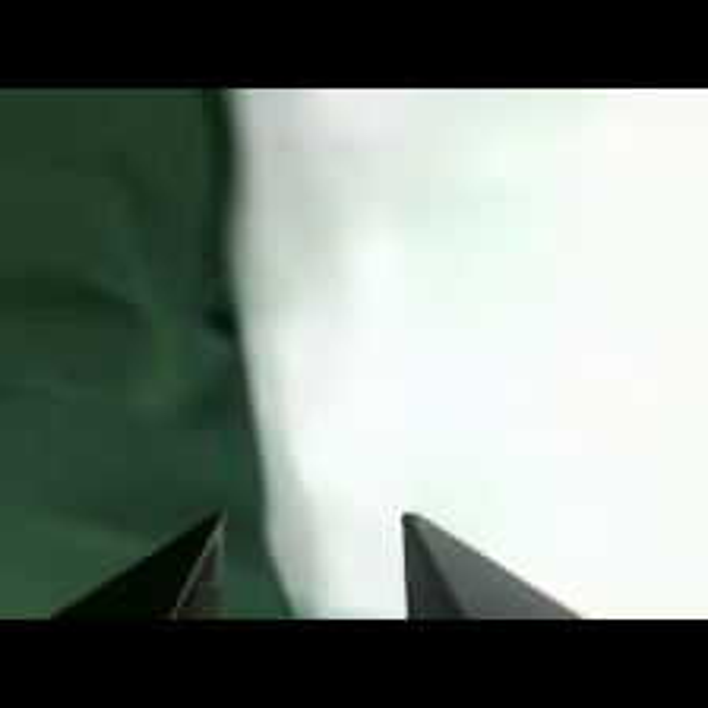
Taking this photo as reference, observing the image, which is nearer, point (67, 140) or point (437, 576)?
point (437, 576)

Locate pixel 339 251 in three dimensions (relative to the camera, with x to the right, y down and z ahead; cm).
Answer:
(1.0, -4.2, 21.3)

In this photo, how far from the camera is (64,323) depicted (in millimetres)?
261

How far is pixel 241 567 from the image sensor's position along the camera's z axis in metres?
0.295

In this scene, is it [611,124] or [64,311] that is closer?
[611,124]

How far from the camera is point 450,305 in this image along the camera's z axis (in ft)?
0.692

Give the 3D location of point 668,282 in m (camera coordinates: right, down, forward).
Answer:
(0.094, -0.029, 0.189)

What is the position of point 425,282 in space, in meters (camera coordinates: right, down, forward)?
(0.034, -0.032, 0.210)

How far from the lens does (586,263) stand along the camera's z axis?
0.193 metres

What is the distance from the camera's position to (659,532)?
0.740ft

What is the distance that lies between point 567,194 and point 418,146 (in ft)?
0.132

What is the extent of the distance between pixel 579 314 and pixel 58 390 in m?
0.189

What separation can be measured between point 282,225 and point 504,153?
0.066 metres

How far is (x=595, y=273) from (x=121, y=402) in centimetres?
17.0

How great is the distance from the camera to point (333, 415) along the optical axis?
244mm

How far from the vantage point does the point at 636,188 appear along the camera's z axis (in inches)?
7.09

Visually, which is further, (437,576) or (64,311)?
(64,311)

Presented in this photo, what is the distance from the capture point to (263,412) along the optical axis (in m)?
0.252

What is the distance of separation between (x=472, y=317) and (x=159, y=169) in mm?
104

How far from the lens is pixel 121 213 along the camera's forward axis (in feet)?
0.757

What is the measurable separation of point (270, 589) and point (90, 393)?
10.7cm
